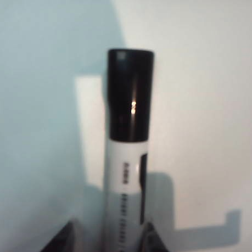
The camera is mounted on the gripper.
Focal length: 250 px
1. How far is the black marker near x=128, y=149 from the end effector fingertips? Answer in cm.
4.0
